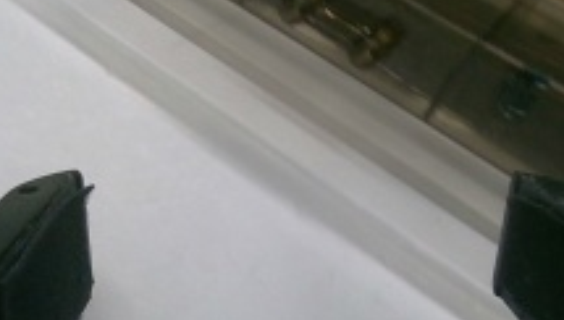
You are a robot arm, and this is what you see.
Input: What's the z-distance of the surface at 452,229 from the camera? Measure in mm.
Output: 195 millimetres
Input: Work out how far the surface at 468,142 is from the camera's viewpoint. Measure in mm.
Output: 171 millimetres
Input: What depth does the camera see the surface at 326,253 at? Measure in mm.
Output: 169 millimetres
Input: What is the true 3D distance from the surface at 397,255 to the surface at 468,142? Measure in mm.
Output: 40 millimetres
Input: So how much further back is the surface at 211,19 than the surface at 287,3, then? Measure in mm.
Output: 73 millimetres
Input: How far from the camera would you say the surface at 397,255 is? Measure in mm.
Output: 178 millimetres
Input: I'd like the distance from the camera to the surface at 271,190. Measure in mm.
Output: 181 millimetres
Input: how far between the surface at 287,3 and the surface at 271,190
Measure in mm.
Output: 57 millimetres
